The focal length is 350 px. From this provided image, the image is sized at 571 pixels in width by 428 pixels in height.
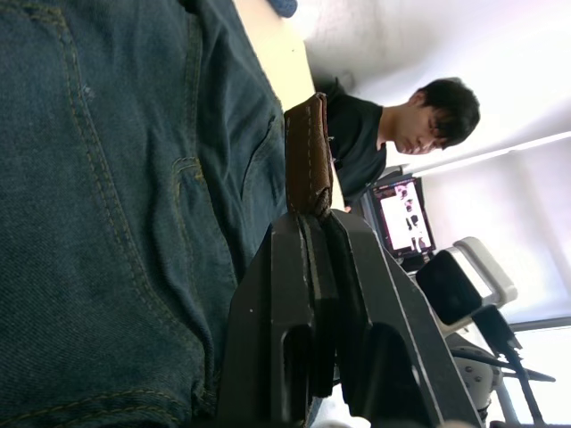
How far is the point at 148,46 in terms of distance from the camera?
0.751ft

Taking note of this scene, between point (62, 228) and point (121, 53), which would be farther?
point (121, 53)

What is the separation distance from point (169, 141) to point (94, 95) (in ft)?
0.189

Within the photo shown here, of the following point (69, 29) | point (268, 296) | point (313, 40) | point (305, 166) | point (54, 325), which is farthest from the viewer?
point (313, 40)

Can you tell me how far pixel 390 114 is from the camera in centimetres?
109.1

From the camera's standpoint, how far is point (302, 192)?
96 mm

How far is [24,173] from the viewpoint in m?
0.140

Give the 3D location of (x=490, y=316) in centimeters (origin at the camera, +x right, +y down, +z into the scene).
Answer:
(13.2, 6.7, 22.1)

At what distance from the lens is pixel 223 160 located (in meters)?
0.275

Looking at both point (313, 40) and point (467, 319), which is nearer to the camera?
point (467, 319)

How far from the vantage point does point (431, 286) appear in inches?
8.99

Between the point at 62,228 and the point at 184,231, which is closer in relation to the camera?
the point at 62,228

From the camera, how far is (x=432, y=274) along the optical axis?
0.229 metres

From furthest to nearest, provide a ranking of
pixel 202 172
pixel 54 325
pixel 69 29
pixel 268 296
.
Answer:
1. pixel 202 172
2. pixel 69 29
3. pixel 54 325
4. pixel 268 296

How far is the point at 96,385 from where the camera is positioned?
133 mm

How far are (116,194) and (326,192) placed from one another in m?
0.131

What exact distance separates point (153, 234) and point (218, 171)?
9.1 centimetres

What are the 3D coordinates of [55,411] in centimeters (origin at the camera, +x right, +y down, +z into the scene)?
(-7.8, 6.8, 11.9)

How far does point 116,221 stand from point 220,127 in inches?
4.95

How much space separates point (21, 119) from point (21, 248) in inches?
2.20

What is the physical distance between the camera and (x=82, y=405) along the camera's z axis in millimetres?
125

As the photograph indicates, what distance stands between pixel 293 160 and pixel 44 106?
126 mm

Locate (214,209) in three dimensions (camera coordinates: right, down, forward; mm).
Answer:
(-52, -1, 265)
